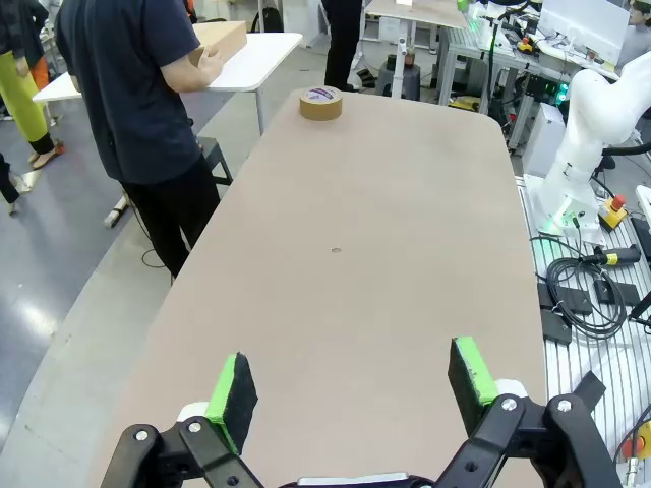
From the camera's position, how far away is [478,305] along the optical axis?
1.771ft

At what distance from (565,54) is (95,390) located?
3017 millimetres

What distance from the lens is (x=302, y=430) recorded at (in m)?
0.42

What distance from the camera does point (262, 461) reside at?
1.295ft

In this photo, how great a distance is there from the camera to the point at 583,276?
744 mm

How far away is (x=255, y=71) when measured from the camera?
1.12m

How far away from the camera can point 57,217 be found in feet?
6.33

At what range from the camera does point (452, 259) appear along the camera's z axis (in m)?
0.60

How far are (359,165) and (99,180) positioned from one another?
2144 millimetres

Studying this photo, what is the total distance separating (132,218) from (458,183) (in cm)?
181.7

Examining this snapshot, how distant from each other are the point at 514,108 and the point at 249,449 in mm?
2827

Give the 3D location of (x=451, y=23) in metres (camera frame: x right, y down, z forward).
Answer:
(0.703, -1.242, 1.681)

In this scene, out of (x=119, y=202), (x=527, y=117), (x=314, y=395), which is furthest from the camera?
(x=527, y=117)

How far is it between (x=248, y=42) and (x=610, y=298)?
1545 millimetres

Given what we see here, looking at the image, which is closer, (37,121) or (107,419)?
(107,419)

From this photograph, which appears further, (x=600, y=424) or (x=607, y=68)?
(x=607, y=68)

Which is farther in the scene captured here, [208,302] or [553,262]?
[553,262]

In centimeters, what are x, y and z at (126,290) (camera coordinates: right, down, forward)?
(-95.0, 20.0, 159.3)

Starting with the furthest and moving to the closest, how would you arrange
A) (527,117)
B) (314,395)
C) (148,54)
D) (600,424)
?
(527,117) > (148,54) > (600,424) > (314,395)

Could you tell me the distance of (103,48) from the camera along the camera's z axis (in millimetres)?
631

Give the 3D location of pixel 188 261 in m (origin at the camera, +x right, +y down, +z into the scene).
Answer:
(-0.228, 0.022, 0.593)

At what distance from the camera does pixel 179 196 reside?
3.388 ft

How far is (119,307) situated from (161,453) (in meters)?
1.71
